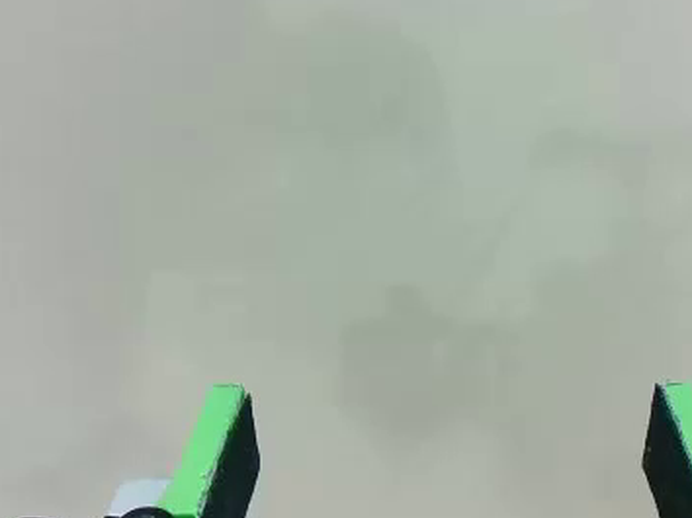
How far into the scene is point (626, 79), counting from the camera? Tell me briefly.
0.273 m.

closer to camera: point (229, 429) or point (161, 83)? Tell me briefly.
Closer: point (229, 429)

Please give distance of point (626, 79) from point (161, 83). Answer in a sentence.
The distance is about 0.190 m.

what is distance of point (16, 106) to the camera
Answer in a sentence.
Point (16, 106) sits about 0.260 m away.

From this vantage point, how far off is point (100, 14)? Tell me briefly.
About 0.263 m.

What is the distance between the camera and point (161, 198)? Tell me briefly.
Roughly 0.261 m from the viewpoint.

